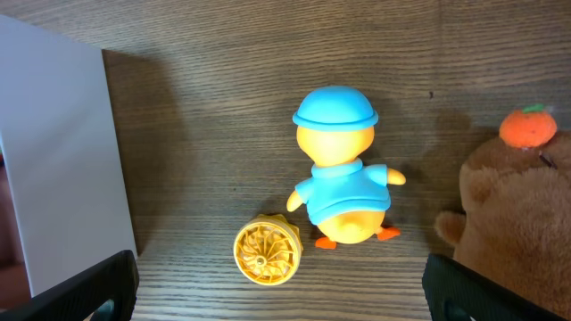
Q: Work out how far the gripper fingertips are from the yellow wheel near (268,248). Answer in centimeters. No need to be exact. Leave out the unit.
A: 12
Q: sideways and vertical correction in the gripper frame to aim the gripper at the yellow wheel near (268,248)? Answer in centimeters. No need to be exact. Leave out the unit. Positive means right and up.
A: [-1, -8]
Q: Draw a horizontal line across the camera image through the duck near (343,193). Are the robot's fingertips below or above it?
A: below
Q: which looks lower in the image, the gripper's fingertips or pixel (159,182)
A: the gripper's fingertips
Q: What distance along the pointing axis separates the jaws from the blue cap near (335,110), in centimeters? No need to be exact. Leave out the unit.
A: 10
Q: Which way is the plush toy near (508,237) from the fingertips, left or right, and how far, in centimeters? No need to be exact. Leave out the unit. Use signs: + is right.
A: 11
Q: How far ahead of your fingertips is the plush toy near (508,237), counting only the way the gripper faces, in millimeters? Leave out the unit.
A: 44
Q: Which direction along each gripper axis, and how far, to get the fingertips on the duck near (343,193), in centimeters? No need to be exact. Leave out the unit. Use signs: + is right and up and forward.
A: [4, -2, 8]
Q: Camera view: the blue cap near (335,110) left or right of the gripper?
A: right
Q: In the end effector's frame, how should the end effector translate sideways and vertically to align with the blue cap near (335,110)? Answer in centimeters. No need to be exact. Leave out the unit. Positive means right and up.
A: [3, 3]
